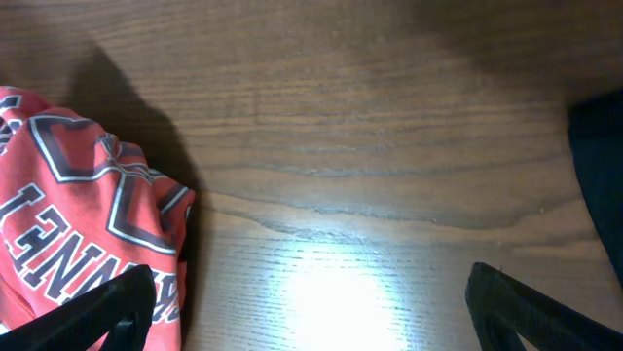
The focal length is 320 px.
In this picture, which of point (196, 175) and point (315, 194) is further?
point (196, 175)

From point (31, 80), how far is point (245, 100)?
22.0 centimetres

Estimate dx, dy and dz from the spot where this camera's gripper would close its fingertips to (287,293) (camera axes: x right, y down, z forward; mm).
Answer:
(-16, 56, 146)

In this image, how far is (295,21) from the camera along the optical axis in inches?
8.32

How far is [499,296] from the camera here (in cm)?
8.0

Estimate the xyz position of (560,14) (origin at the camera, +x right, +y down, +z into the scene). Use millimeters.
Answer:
(136, -86, 169)

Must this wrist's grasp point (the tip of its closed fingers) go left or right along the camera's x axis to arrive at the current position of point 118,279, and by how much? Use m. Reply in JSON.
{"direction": "left", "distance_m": 0.049}

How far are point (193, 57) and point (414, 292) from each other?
0.232 metres

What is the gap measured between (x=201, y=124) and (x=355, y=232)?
0.142 metres

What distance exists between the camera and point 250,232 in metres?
0.243

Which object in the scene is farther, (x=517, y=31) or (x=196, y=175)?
(x=196, y=175)

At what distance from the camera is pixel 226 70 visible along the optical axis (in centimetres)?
23.1

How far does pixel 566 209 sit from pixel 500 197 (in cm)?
3.4

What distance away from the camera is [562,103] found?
17.4cm

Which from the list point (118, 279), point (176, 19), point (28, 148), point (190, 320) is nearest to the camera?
point (118, 279)

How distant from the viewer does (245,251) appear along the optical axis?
246mm

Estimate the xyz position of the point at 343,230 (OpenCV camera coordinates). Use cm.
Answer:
(2.4, 3.9, 22.1)

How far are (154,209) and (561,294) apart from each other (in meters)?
0.265

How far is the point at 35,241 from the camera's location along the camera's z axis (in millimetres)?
202

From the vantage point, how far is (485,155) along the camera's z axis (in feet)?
0.620

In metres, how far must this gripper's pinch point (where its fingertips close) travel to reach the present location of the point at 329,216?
0.129

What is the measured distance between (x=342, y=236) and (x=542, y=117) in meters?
0.140

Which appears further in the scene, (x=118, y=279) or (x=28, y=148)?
(x=28, y=148)

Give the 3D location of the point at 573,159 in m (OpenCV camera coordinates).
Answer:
(0.149, -0.008, 0.176)

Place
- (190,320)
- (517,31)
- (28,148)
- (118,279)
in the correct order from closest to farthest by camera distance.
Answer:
(118,279) → (517,31) → (28,148) → (190,320)

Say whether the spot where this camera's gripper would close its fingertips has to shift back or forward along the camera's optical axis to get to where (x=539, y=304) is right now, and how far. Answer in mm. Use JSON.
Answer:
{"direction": "back", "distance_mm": 27}

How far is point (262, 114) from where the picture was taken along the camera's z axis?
0.227 m
